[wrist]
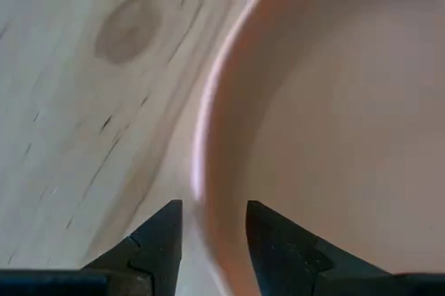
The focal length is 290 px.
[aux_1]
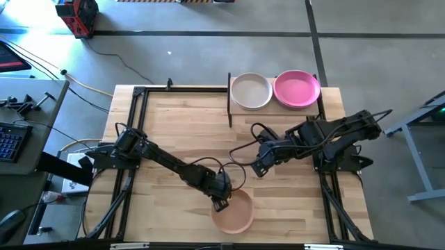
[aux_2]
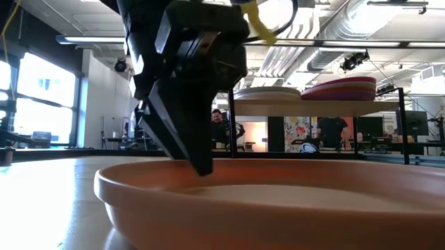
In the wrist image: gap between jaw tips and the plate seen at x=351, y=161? About 7.1 cm.
